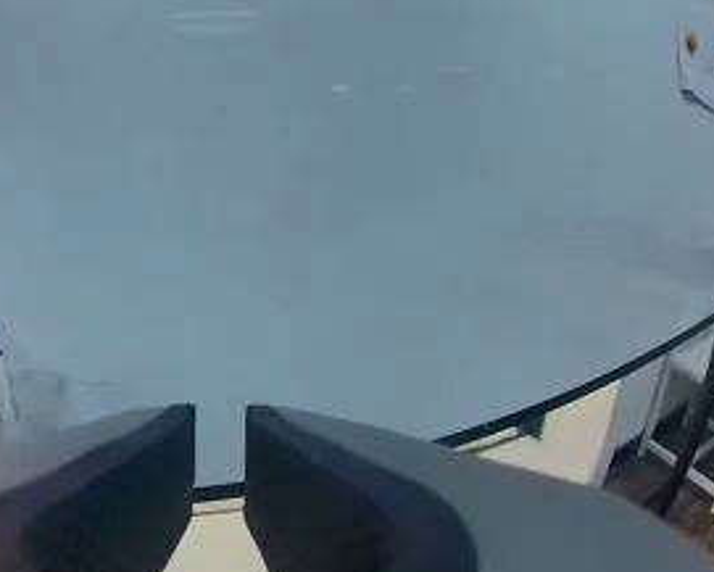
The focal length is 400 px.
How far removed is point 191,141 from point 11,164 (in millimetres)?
140

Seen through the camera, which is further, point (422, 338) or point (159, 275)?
point (422, 338)

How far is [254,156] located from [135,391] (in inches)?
8.56

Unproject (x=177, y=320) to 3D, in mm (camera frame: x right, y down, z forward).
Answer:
(-138, 31, 294)

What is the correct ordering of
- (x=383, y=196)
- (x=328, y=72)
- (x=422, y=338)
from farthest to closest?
(x=422, y=338) > (x=383, y=196) > (x=328, y=72)

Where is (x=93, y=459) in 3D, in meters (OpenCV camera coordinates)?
(-0.052, 0.039, 0.069)

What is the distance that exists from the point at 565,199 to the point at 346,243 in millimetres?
263

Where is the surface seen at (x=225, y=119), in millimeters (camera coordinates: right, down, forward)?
(-93, -123, 267)

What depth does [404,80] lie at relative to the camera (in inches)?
12.59

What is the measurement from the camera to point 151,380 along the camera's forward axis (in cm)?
29.9

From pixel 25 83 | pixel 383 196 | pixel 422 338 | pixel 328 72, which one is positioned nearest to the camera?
pixel 25 83

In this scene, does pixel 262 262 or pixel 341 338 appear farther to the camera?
pixel 341 338

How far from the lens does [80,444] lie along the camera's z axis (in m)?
0.075

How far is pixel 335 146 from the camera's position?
31.0cm

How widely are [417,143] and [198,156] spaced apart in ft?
0.613

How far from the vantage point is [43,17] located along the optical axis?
0.184 meters

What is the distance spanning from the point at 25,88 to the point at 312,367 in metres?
0.329

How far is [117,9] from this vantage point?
0.207 meters

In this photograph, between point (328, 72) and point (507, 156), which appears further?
point (507, 156)

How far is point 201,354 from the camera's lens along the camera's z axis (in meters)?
0.310

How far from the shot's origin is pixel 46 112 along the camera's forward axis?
0.678ft

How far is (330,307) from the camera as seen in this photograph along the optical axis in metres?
0.346

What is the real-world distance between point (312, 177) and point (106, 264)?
17.6 centimetres
